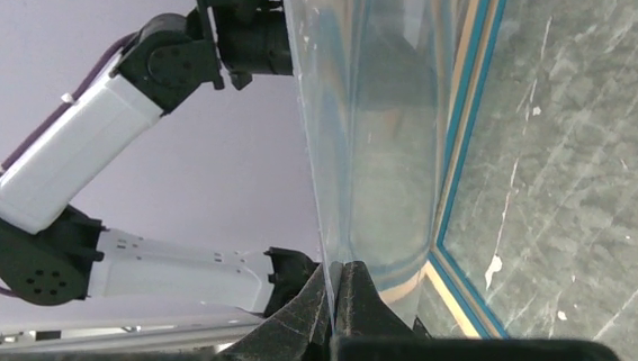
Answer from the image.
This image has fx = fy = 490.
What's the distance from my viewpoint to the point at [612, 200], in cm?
It's 26.8 cm away.
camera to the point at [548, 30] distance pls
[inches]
Looks like 12.8 in.
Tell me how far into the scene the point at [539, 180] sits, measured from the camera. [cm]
Roughly 33.0 cm from the viewpoint.
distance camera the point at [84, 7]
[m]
I'd say 0.736 m.
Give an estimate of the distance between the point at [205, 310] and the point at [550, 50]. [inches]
Estimated: 32.0 in.
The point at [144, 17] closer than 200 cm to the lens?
yes
